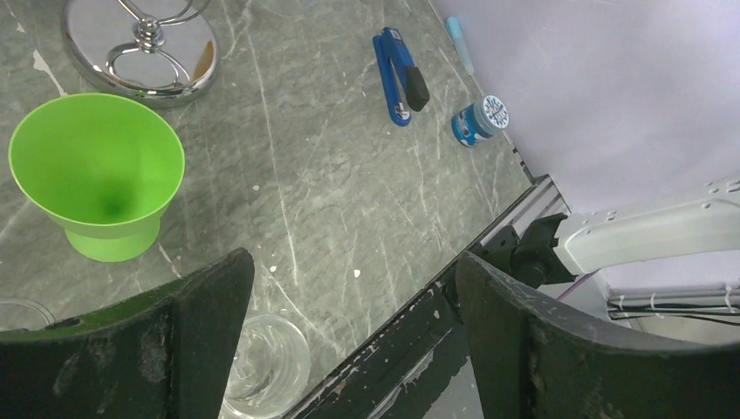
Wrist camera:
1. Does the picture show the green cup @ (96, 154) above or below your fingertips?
above
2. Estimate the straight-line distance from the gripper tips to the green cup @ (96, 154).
0.225 meters
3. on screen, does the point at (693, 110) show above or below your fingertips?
above
